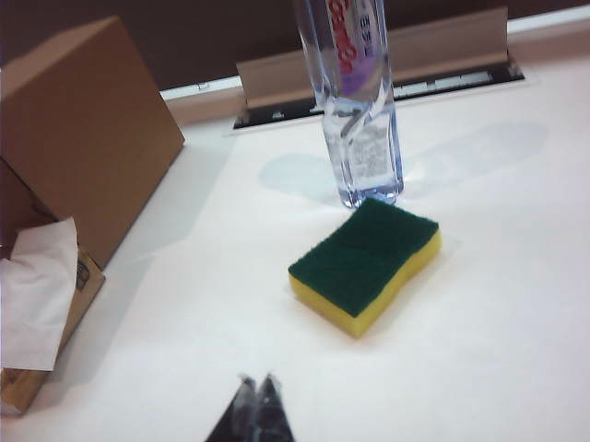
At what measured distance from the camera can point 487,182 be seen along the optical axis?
1.247ft

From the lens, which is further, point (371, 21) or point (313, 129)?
point (313, 129)

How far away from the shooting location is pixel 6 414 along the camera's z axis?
0.319m

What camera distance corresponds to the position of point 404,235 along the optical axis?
320 millimetres

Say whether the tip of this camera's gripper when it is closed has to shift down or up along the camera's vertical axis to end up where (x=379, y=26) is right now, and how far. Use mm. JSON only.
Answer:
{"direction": "up", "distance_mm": 170}

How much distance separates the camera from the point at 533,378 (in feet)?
0.812

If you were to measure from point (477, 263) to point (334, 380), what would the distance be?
139 mm

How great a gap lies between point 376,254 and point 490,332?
0.091 meters

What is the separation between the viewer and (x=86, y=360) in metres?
0.342

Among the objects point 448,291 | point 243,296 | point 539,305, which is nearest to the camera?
point 539,305

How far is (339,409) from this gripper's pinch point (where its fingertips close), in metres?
0.188

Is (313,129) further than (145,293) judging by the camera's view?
Yes

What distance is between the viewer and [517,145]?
40.8cm

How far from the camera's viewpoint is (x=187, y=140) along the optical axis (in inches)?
23.42

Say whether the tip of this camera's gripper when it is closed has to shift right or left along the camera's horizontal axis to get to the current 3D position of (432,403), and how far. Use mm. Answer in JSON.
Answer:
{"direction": "right", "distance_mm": 88}

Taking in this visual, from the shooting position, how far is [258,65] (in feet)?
2.004

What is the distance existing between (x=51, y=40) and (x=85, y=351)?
350 mm

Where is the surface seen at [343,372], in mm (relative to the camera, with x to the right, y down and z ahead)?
(29, 102, 279)

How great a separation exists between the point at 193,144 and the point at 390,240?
36.0 centimetres

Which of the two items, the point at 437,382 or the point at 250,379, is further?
the point at 250,379

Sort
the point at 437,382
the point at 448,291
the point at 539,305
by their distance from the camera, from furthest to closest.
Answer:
1. the point at 448,291
2. the point at 539,305
3. the point at 437,382

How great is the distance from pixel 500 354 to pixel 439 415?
5.5 centimetres

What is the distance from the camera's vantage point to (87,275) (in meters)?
0.384

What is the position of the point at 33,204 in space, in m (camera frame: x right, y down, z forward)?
(-0.229, -0.013, 0.362)

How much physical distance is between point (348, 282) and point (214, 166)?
11.29 inches

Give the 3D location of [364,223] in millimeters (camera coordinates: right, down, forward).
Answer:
(52, 3, 338)

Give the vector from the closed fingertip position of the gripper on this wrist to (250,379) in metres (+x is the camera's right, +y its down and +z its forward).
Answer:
(-0.026, 0.074, 0.197)
